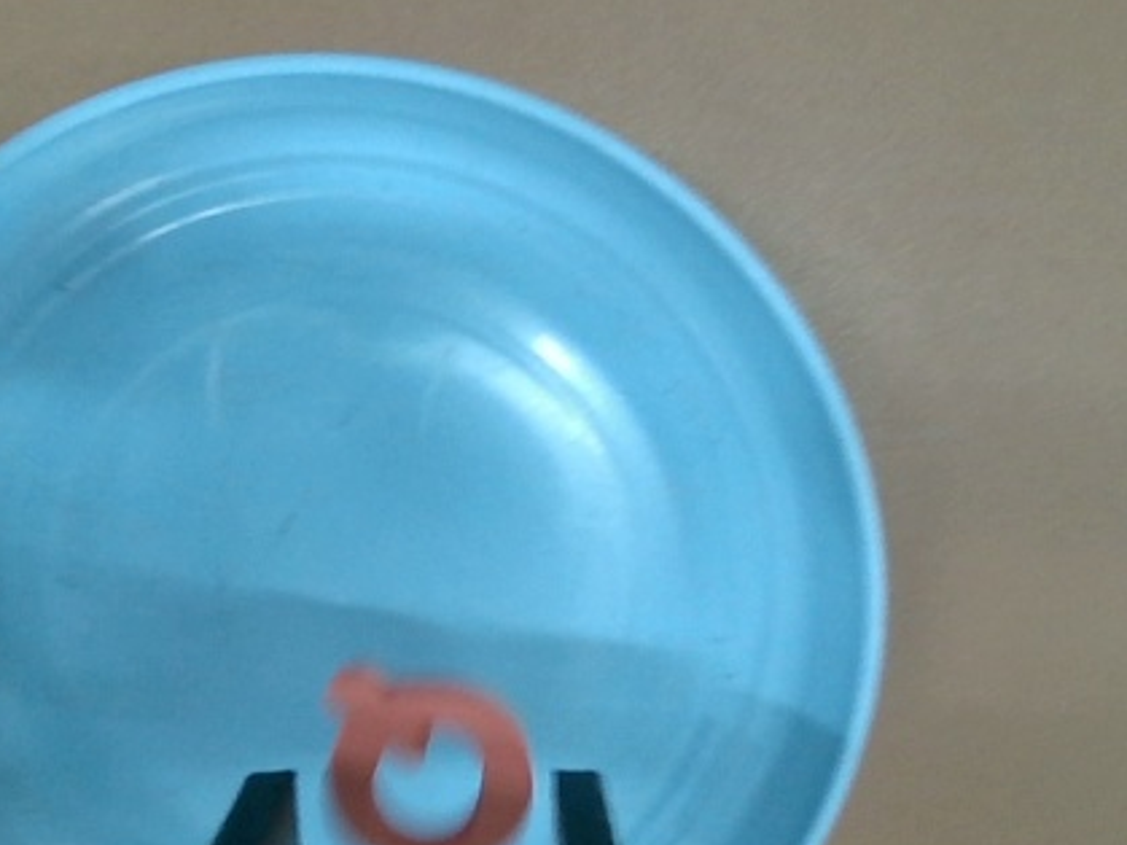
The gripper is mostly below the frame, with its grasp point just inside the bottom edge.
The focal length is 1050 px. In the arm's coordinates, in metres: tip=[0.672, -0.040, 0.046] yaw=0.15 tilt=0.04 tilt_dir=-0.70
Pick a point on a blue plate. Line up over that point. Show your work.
Blue plate: pixel (289, 370)
Going straight down, the gripper lands at: (428, 725)
Offset right in the picture ≈ -0.024 m
Offset up in the picture ≈ 0.069 m
Picture right, in the arm's axes = (cos(yaw), sin(yaw)) = (cos(0.15), sin(0.15)) = (0.989, 0.149)
Picture up, in the arm's axes = (-sin(yaw), cos(yaw)) = (-0.149, 0.989)
Move = offset right · picture right + offset up · picture up = -0.024 · (0.989, 0.149) + 0.069 · (-0.149, 0.989) = (-0.034, 0.065) m
Goal = tip + move = (0.672, -0.040) + (-0.034, 0.065) = (0.638, 0.025) m
Distance to move = √((-0.034)² + 0.065²) = 0.073 m
Lined up already (within 0.02 m)? 0.073 ≥ 0.02, so no
